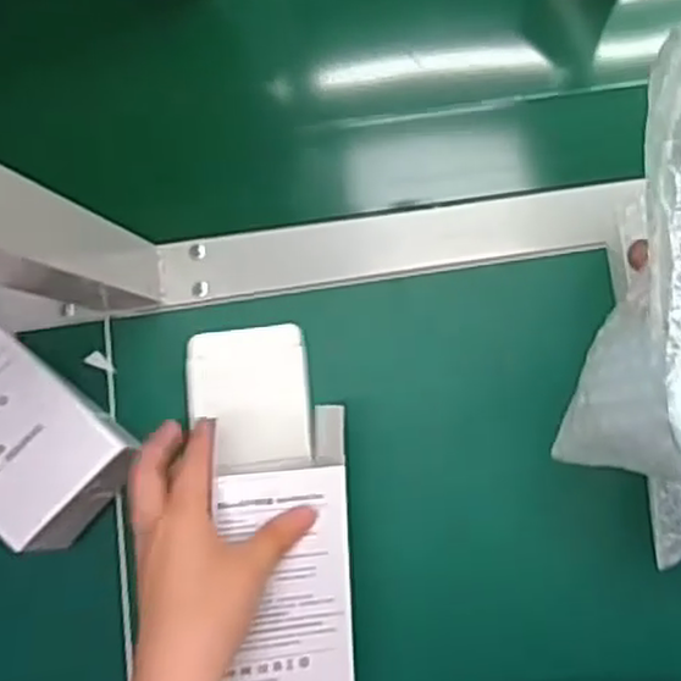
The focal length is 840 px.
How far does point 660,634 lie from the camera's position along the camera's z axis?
0.533m

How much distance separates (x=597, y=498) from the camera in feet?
1.817

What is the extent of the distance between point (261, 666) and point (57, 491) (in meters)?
0.141

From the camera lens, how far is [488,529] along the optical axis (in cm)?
56.9

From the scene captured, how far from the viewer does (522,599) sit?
22.21 inches

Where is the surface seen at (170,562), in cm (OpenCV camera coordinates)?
(-7.5, 10.0, 43.0)

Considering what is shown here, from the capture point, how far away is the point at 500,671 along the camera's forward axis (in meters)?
0.561

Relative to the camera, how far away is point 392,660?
1.825ft

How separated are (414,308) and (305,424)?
99 millimetres

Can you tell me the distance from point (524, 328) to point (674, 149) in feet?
0.909

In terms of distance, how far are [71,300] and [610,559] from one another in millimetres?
378

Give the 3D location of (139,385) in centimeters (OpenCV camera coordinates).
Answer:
(-12.2, 2.4, 57.0)

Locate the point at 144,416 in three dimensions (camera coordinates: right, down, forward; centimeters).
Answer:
(-11.7, 4.4, 56.7)

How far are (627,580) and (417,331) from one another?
208mm

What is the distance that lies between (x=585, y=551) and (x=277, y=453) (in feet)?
0.683

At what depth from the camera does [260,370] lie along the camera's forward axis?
0.553m

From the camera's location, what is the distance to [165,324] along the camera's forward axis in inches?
22.35

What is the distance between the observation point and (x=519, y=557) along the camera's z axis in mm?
566
